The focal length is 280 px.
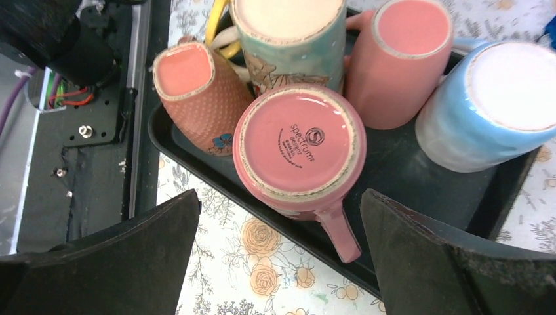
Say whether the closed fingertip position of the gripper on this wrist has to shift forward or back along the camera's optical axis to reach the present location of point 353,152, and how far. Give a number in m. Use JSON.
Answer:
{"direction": "forward", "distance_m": 0.021}

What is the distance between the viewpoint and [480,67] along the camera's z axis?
20.2 cm

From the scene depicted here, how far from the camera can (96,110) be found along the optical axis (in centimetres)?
33.2

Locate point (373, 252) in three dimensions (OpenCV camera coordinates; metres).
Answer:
(0.043, 0.042, 0.130)

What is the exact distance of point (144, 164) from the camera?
1.055 feet

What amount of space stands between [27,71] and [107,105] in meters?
0.142

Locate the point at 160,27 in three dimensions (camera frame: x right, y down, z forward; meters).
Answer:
(-0.158, -0.175, 0.370)

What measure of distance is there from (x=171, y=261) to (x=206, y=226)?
0.603 ft

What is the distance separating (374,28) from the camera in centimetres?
20.7

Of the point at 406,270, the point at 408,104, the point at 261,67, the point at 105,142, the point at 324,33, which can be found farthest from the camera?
the point at 105,142

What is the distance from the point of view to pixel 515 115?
0.625 feet

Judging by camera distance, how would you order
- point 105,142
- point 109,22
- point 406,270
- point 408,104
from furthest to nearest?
point 109,22
point 105,142
point 408,104
point 406,270

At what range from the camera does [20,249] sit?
0.998ft

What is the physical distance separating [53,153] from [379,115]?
1.207 ft

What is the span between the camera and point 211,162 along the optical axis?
30.7cm

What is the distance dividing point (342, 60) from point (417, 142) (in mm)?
124

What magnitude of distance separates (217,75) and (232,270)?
0.596ft

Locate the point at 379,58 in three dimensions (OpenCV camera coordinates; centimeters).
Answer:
(7.3, -7.5, 20.8)

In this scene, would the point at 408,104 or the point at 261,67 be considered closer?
the point at 261,67

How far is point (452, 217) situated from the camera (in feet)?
0.859

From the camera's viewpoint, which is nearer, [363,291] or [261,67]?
[261,67]

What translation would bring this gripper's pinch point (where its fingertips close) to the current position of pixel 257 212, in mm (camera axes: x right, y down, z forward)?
(-21, 30, 113)

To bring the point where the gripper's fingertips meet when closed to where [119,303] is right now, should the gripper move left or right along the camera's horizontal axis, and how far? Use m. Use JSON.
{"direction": "left", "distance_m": 0.043}

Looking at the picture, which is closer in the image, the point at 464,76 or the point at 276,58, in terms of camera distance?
the point at 276,58

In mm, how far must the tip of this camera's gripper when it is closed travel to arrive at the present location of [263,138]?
46

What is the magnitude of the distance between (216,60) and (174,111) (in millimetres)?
52

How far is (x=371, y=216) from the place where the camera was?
0.132 meters
